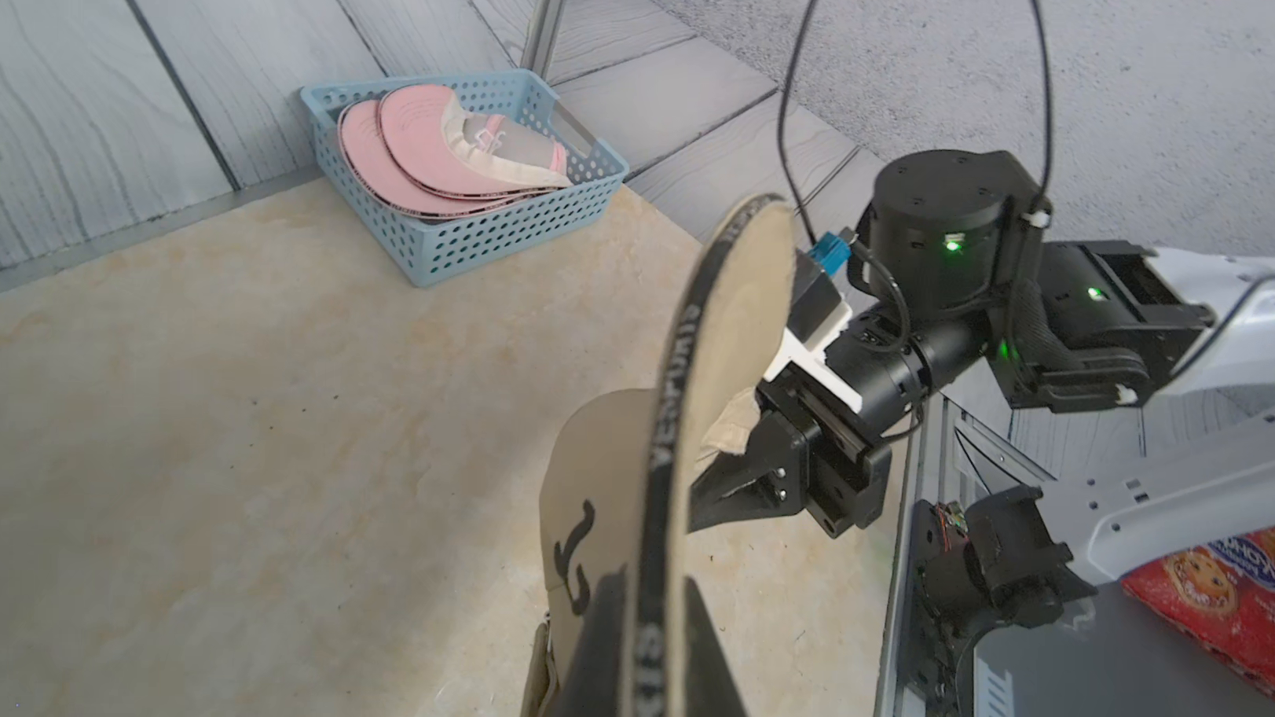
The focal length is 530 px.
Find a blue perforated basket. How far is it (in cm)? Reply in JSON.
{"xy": [436, 250], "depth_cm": 48.5}
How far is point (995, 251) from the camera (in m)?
0.240
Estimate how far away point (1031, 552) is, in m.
0.432
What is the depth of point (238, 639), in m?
0.305
